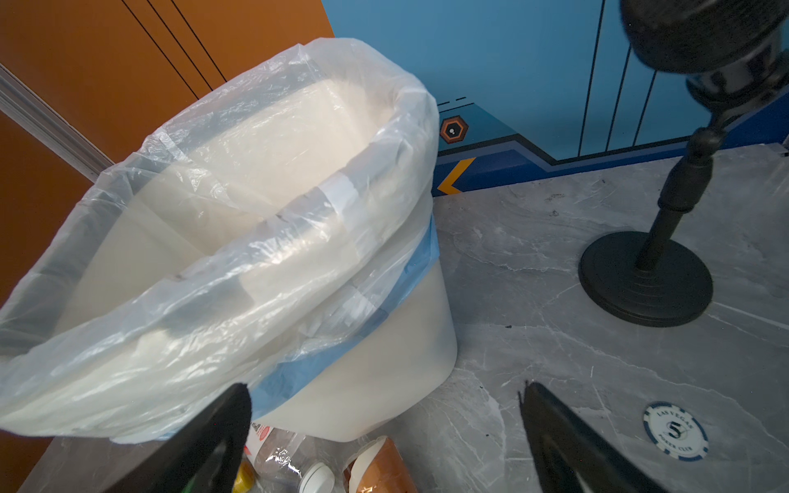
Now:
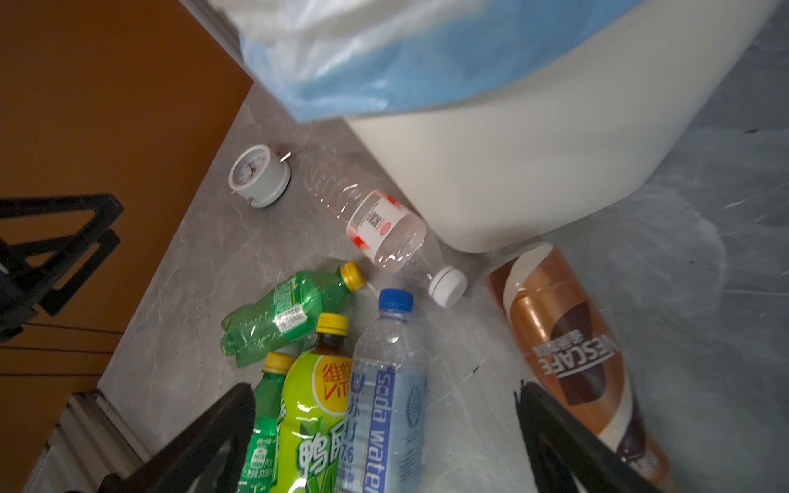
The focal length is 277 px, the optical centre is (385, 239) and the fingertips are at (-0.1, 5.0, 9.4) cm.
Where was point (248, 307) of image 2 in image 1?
out of view
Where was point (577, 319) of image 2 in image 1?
out of view
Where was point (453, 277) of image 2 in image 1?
[320, 476]
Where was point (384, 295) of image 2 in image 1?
out of view
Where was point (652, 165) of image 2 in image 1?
[450, 358]
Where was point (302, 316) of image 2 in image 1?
out of view
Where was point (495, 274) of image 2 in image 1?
[345, 473]
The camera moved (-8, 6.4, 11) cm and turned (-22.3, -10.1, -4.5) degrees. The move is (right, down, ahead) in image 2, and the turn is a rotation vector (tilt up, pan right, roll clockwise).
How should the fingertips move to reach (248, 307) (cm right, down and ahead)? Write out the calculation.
Match in image 1: out of view, so can't triangulate
Depth ≈ 29.8 cm
Right of the camera ≈ -14.7 cm
Down from the camera ≈ 6.9 cm
Offset = (right, down, depth) - fingertips = (-14.7, 6.9, 29.8) - (-0.1, 5.0, 9.4) = (-14.6, 1.9, 20.4) cm
Between the fingers? no
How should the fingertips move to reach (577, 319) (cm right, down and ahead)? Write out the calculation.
Match in image 1: out of view, so can't triangulate
Depth ≈ 17.4 cm
Right of the camera ≈ 12.2 cm
Down from the camera ≈ 4.8 cm
Offset = (right, down, depth) - fingertips = (12.2, 4.8, 17.4) - (-0.1, 5.0, 9.4) = (12.3, -0.2, 8.0) cm
Between the fingers? no
